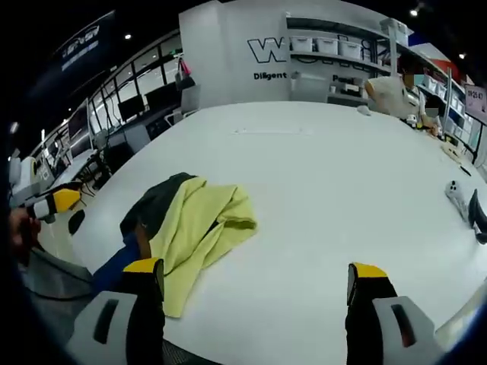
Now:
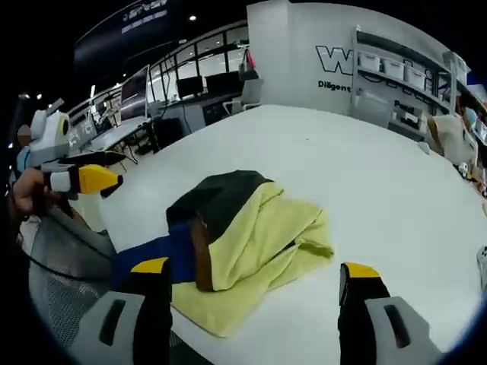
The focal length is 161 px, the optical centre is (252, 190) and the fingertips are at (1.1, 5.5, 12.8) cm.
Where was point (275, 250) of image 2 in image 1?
[202, 232]
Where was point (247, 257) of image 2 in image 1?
[179, 243]
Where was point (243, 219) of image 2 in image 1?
[171, 213]
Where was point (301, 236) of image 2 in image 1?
[222, 214]
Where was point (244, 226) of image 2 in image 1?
[172, 218]
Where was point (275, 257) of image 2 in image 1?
[204, 238]
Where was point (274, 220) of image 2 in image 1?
[196, 207]
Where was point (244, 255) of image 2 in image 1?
[175, 241]
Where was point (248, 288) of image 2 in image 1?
[185, 270]
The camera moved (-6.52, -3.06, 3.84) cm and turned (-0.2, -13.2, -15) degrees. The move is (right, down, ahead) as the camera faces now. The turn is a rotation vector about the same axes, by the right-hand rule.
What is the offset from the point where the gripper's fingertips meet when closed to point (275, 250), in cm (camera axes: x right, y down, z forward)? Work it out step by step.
Same point in image 1: (202, 232)
Lens distortion: too large to triangulate
Depth by eye ≈ 19.8 cm
Right of the camera ≈ 3.0 cm
Down from the camera ≈ 7.9 cm
From the fingertips = (right, down, depth) - fingertips = (3.0, 7.9, 19.8) - (1.1, 5.5, 12.8) = (1.9, 2.4, 7.0) cm
If I closed now, would that point be between the fingertips? no
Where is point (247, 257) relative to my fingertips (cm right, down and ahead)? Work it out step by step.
Same point in image 1: (179, 243)
Lens distortion: too large to triangulate
Depth by eye ≈ 18.3 cm
Right of the camera ≈ -0.5 cm
Down from the camera ≈ 8.1 cm
From the fingertips = (right, down, depth) - fingertips = (-0.5, 8.1, 18.3) - (1.1, 5.5, 12.8) = (-1.6, 2.6, 5.5) cm
If I closed now, would that point be between the fingertips? no
